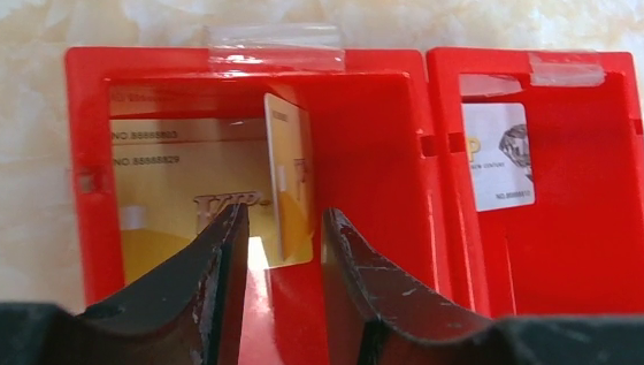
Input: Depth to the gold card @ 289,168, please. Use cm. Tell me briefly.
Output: Looks like 19 cm.
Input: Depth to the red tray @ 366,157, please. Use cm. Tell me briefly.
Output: Looks like 20 cm.
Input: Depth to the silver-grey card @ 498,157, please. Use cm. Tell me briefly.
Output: Looks like 26 cm.
